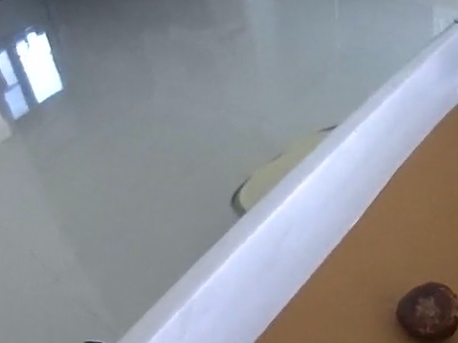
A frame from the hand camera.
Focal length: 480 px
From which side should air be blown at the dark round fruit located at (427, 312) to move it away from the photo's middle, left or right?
left
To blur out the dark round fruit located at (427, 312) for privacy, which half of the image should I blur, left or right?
right
